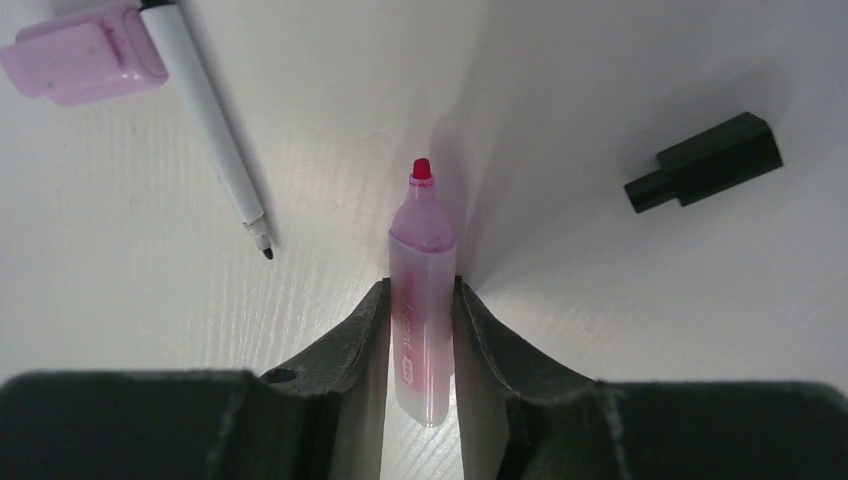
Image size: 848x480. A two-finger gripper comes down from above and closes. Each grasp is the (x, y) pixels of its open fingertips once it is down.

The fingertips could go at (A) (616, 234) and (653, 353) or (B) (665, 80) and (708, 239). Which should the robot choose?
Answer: B

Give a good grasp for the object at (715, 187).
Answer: [[662, 109], [716, 220]]

